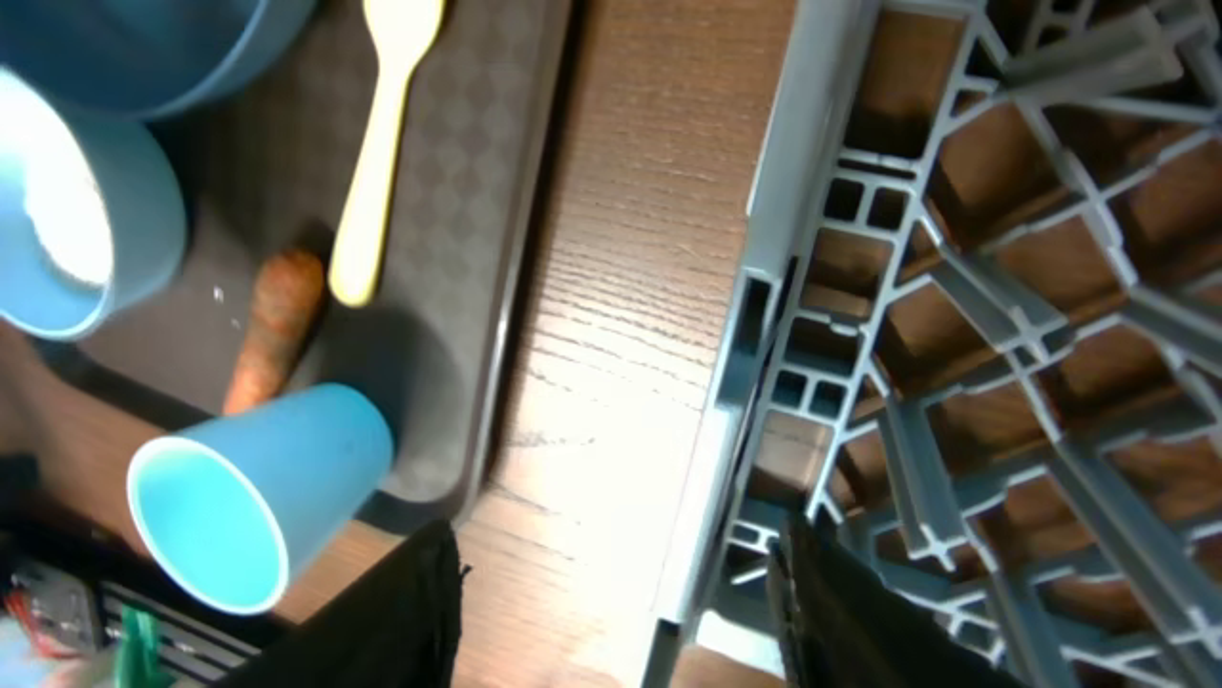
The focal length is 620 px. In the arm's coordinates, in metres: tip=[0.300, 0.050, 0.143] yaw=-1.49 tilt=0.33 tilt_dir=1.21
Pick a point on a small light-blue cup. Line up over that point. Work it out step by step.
Small light-blue cup: pixel (249, 486)
Going straight down, the gripper lands at: (727, 322)
Error right in the image ≈ -0.157 m
Error up in the image ≈ -0.054 m
Image right, in the arm's axes = (cos(yaw), sin(yaw)) = (cos(-1.49), sin(-1.49)) = (0.081, -0.997)
Image up, in the arm's axes = (-sin(yaw), cos(yaw)) = (0.997, 0.081)
Move = error right × image right + error up × image up = -0.157 × (0.081, -0.997) + (-0.054) × (0.997, 0.081) = (-0.067, 0.152) m
Goal = tip + move = (0.300, 0.050) + (-0.067, 0.152) = (0.233, 0.202) m
Length of the move = √((-0.067)² + 0.152²) = 0.166 m
Lined up to begin with (within 0.02 m)? 0.166 ≥ 0.02, so no
